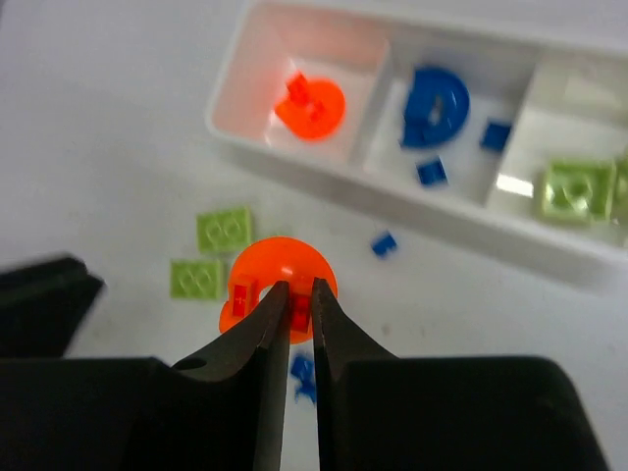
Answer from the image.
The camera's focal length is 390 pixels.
1. With x increasing rightward, is the step dx from the image centre to the white tray @ (561,93) positive?
Yes.
2. Suppose the image were accidentally flipped top-to-bottom. On which side of centre would the white tray @ (561,93) then be, left or right?
Right.
